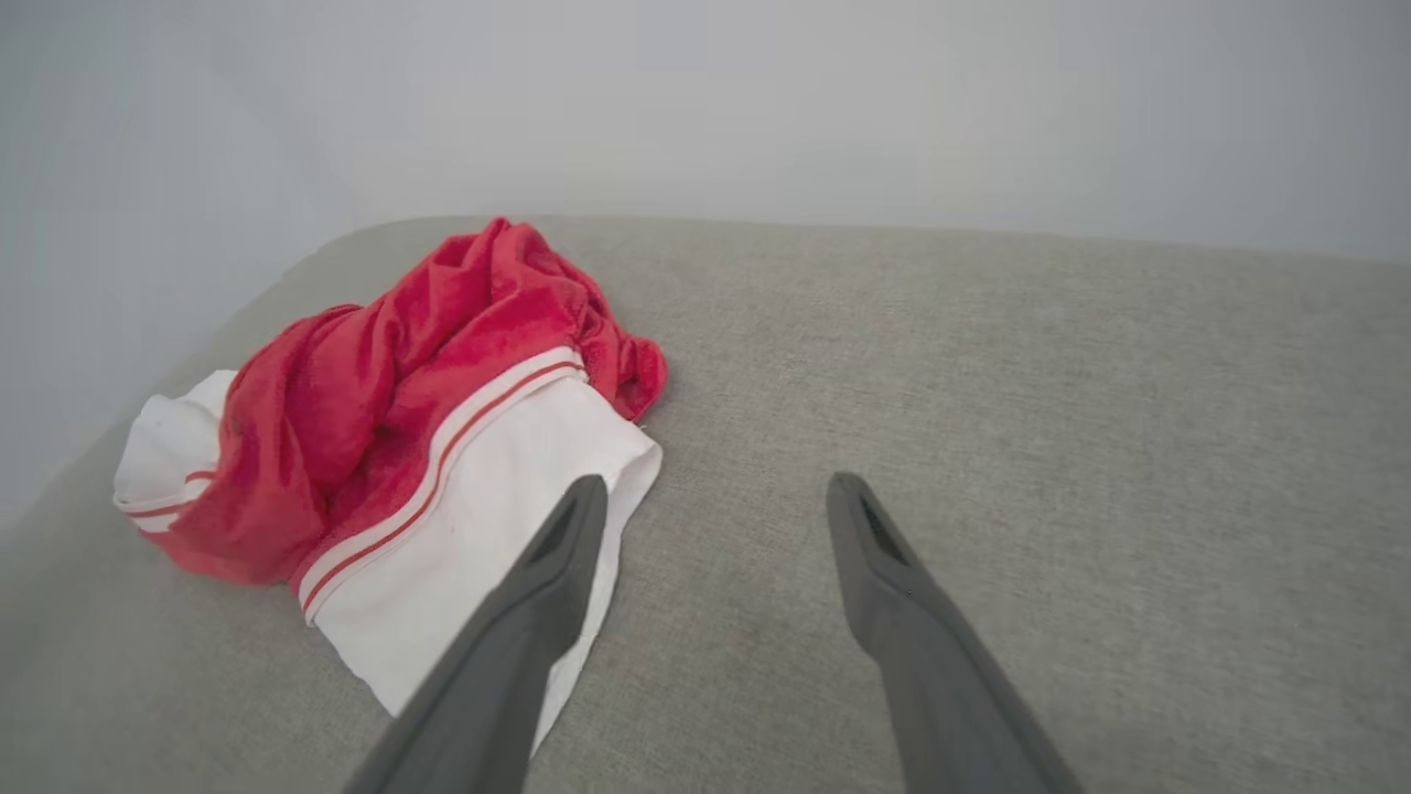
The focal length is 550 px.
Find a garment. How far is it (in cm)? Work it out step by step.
Position in the image: (355, 472)
Endpoints: (309, 621), (562, 257)
Size in the image = sqrt((562 - 309)^2 + (621 - 257)^2) = 443 px
Actual size: about 19.0 cm
Depth = focal length * actual size / size in the image = 550 * 19.0 / 443 = 23.6 cm
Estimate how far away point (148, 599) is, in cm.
27.7
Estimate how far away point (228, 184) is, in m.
0.725
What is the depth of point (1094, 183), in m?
0.370
